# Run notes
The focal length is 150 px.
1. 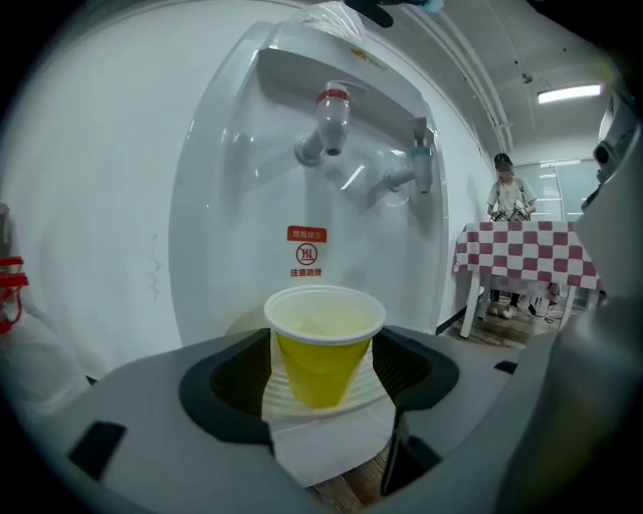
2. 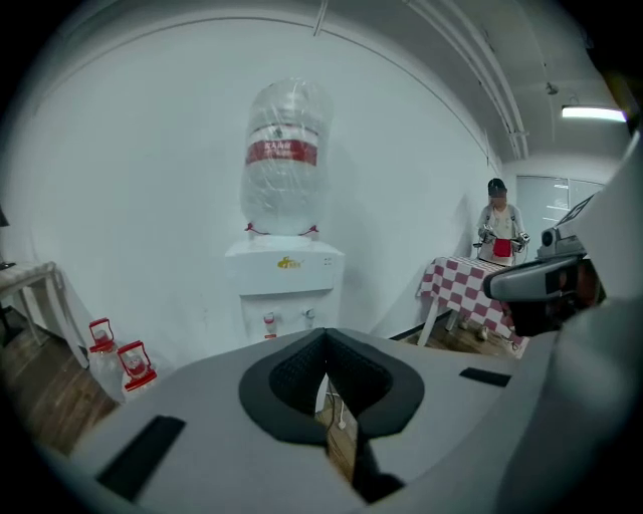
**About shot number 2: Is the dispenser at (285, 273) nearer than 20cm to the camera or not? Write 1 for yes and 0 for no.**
0

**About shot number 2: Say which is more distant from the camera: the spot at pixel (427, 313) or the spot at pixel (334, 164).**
I think the spot at pixel (427, 313).

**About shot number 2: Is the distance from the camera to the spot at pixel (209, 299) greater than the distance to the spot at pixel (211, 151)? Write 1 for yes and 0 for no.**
1

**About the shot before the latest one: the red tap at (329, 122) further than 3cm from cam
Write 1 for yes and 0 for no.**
1

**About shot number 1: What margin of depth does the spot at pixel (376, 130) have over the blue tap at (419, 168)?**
2.3cm, approximately.

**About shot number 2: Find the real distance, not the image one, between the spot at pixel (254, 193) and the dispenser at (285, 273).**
roughly 21.1cm

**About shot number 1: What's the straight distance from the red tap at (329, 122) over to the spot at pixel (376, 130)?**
Somewhere around 11.9cm.

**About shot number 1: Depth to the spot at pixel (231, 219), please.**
The spot at pixel (231, 219) sits about 9.2cm away.

